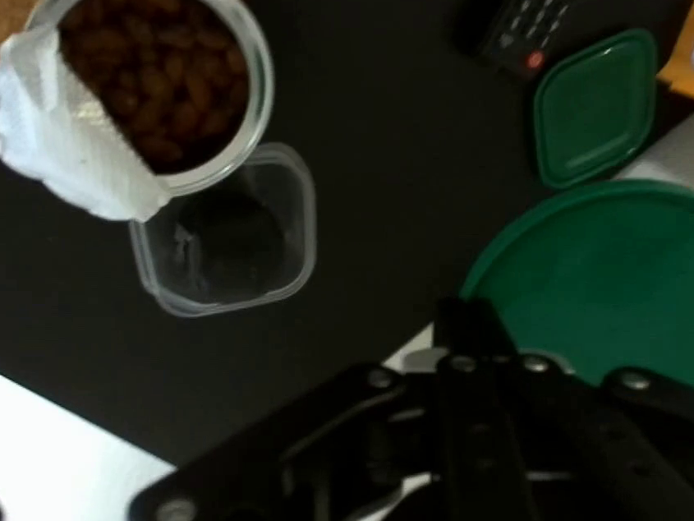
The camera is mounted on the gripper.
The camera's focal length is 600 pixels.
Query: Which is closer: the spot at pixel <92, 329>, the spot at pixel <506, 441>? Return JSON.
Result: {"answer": "spot at pixel <506, 441>"}
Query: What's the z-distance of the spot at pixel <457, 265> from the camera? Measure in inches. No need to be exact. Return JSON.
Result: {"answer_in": 17}
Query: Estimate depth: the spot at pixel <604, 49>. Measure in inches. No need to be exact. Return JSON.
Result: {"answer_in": 15}
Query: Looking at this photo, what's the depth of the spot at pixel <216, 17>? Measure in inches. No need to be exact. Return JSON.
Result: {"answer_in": 9}
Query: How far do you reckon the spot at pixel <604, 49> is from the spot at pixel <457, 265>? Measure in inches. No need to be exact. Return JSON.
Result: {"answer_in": 6}
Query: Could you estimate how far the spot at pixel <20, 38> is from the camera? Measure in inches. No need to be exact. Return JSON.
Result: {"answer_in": 8}
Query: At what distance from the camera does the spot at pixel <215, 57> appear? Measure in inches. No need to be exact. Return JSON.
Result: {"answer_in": 10}
